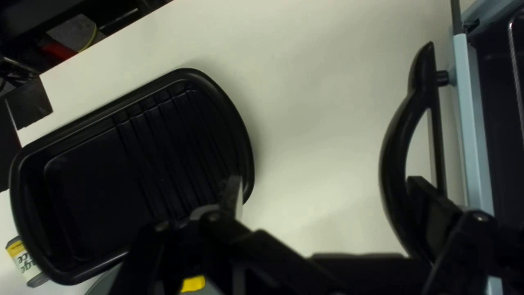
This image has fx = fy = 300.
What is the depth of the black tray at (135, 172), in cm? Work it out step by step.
Physical size ≈ 25.9 cm
Edges: (17, 231), (242, 120)
Size in pixels = sqrt((242 - 17)^2 + (231 - 120)^2) = 251 px
Depth = focal length * physical size / size in pixels = 300 * 25.9 / 251 = 31.0 cm
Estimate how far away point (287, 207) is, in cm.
31.3
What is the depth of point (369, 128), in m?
0.308
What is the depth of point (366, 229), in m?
0.302
